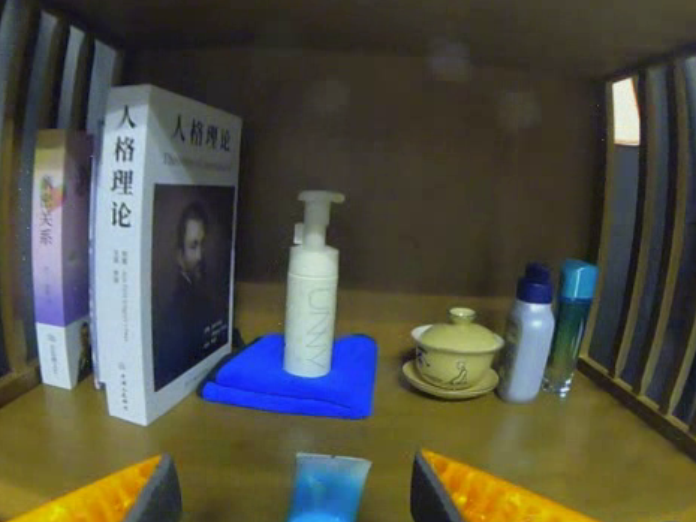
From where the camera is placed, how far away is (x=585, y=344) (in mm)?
490

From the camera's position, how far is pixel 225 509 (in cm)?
23.3

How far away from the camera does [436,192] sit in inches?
19.84

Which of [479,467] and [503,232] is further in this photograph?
[503,232]

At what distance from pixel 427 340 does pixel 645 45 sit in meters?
0.362

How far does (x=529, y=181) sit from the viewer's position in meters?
0.501

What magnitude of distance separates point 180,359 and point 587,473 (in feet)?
1.047

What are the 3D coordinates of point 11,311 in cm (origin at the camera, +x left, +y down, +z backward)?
(25.5, 4.6, -30.9)

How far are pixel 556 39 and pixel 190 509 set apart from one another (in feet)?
1.618

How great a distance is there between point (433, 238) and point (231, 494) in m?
0.356

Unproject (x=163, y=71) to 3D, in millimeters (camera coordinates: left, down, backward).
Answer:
(198, -242, -475)

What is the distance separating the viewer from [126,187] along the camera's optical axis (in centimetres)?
28.9

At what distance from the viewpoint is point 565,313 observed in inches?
16.42

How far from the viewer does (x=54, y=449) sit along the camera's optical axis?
25.5 cm

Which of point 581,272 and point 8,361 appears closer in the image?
point 8,361

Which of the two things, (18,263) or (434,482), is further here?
(18,263)

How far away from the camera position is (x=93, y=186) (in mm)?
328
